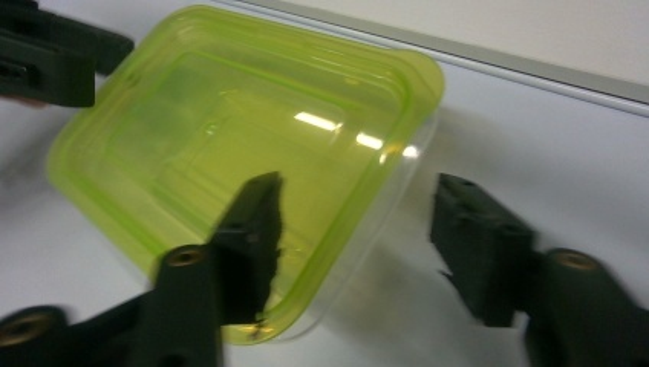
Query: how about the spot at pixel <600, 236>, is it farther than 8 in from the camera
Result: no
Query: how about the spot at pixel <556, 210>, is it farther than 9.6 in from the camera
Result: no
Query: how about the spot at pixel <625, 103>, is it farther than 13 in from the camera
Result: no
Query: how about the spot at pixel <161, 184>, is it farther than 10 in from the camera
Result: no
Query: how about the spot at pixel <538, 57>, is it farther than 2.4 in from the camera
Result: yes
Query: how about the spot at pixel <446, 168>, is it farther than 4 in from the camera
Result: yes
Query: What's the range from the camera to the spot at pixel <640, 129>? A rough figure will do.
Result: 5 in
